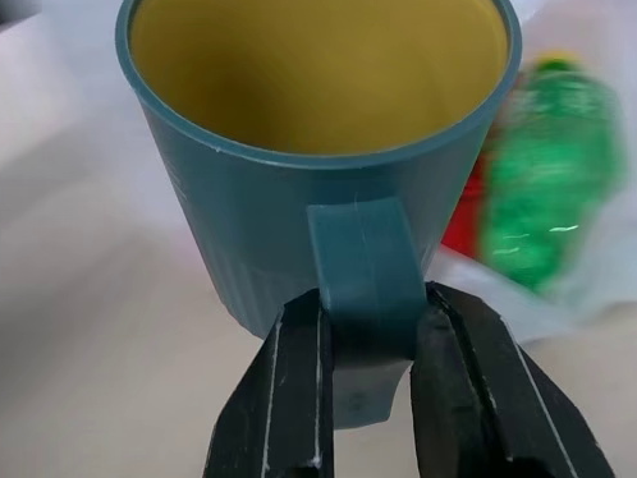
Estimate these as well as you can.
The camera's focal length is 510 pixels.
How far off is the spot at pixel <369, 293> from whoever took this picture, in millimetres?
77 millimetres.
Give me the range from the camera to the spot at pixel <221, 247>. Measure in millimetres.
108 millimetres.
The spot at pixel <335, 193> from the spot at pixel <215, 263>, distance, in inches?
1.8 inches.
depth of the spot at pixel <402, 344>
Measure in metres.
0.080 metres.
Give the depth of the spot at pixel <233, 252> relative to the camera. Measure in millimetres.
106 millimetres.
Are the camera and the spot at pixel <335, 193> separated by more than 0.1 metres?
No.
